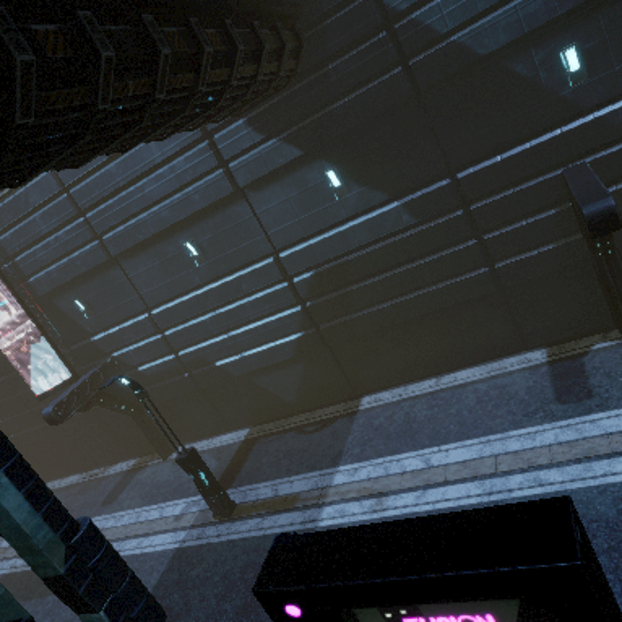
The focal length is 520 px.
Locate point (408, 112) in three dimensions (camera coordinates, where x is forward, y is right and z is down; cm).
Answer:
(1397, 261, -533)

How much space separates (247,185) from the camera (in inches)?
635

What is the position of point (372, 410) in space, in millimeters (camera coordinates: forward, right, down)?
(17455, 2067, 3330)

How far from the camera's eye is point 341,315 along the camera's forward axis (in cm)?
1728

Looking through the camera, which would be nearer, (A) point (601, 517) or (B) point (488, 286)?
(A) point (601, 517)

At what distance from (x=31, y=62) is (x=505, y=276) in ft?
42.5

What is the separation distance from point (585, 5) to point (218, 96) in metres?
8.71

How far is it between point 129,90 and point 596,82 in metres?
11.0

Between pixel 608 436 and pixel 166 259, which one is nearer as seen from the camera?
pixel 608 436

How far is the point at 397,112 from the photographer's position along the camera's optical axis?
46.1 ft

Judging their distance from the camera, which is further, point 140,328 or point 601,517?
point 140,328

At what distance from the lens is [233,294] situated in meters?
18.1

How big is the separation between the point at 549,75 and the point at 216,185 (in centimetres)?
971

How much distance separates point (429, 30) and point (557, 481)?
10968 mm

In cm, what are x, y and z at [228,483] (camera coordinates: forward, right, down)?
(1788, -286, 592)

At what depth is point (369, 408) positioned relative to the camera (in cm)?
1764

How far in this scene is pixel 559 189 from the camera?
1353 centimetres

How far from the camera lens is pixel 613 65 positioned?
1221cm

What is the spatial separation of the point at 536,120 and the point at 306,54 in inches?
246

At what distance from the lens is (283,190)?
52.6 feet

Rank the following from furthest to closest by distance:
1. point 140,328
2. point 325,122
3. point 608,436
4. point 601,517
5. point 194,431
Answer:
point 194,431
point 140,328
point 325,122
point 608,436
point 601,517

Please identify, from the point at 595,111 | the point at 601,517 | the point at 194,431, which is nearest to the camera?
the point at 601,517

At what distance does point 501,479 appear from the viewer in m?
12.0
